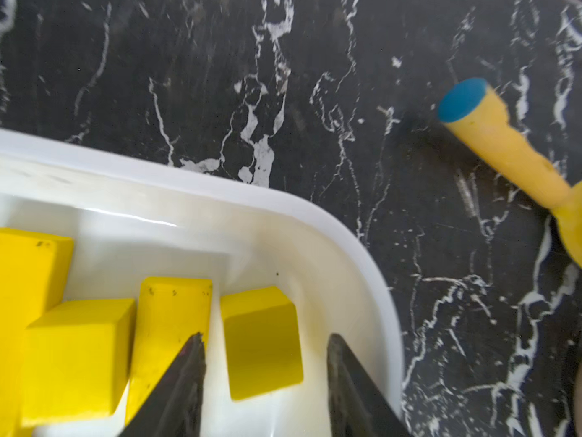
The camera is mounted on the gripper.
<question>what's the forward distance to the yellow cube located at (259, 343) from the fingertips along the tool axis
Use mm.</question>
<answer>About 10 mm</answer>
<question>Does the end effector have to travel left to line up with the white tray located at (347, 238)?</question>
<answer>No</answer>
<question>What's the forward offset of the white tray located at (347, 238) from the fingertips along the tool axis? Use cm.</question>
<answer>About 1.0 cm</answer>
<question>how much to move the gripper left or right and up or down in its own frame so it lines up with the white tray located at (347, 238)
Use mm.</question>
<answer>24 mm right, 36 mm up</answer>
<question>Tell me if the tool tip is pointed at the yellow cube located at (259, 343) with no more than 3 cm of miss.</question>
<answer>Yes</answer>
